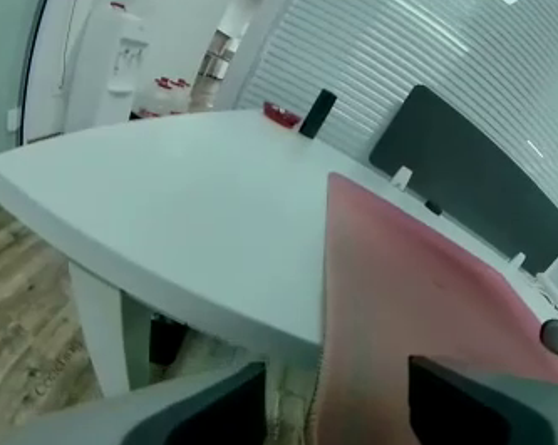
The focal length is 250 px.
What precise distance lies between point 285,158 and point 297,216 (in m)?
0.161

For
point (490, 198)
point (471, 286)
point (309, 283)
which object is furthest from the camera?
point (490, 198)

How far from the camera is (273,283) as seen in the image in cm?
14.9

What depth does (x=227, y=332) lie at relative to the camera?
130 mm

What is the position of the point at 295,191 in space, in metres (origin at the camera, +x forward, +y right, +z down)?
(0.281, 0.018, -0.035)

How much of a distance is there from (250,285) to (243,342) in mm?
31

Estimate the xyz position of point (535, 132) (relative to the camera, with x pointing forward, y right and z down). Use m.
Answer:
(0.476, 0.712, -0.279)

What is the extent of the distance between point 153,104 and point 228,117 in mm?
1888

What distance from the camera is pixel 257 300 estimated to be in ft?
0.437

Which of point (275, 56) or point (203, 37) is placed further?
point (203, 37)

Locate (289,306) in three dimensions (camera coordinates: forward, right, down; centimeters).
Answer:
(13.8, 0.5, 4.8)

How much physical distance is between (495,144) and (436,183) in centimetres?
19.5

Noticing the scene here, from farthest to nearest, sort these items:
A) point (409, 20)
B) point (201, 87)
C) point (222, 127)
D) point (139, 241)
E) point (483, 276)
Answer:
point (201, 87) → point (409, 20) → point (222, 127) → point (483, 276) → point (139, 241)

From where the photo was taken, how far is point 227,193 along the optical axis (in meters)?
0.211

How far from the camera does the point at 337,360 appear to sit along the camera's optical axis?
0.101 meters

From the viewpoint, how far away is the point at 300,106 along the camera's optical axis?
2.035 feet

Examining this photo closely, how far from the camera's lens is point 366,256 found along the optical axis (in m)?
0.166

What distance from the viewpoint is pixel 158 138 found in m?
0.240

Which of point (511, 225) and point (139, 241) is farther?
point (511, 225)

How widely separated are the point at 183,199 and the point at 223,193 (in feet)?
0.127

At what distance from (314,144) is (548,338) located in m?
0.528

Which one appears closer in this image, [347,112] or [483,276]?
[483,276]

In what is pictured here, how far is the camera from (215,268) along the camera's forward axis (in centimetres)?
14.0
